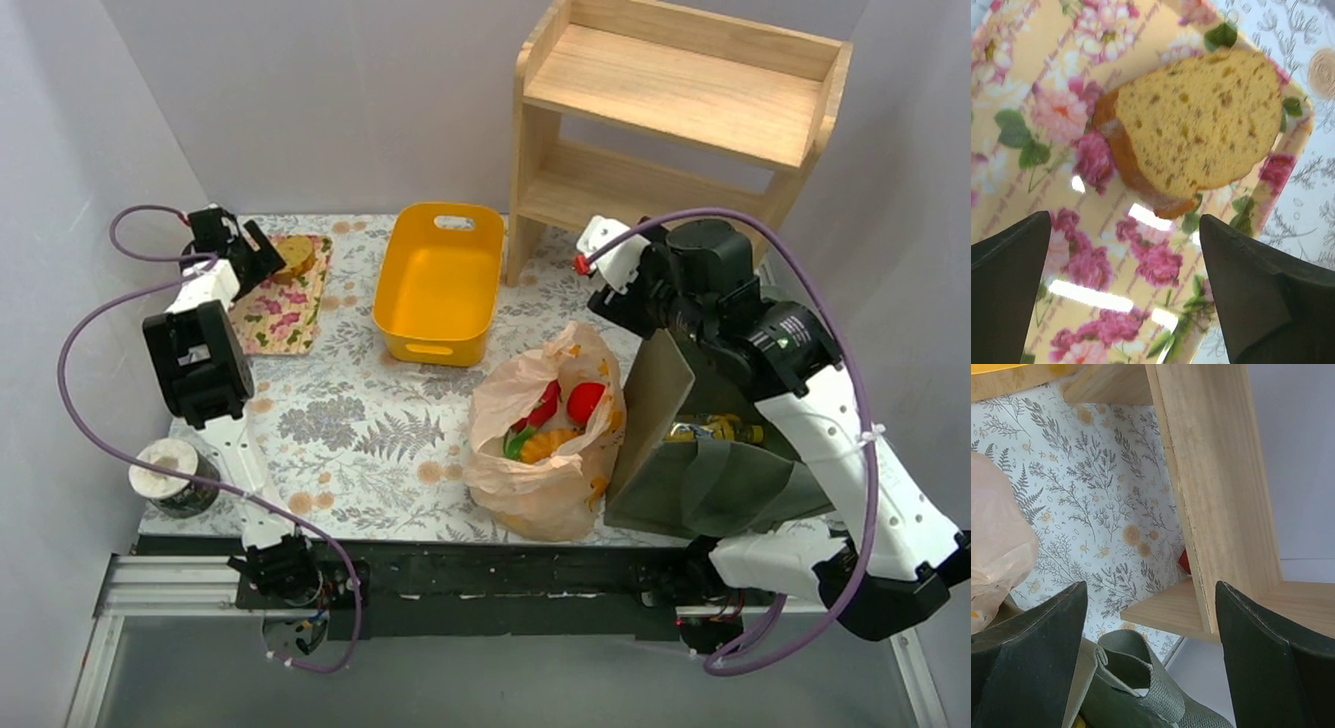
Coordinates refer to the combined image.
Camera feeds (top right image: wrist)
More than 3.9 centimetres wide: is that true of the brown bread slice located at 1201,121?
yes
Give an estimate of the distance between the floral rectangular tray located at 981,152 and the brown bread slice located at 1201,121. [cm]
approximately 12.5 centimetres
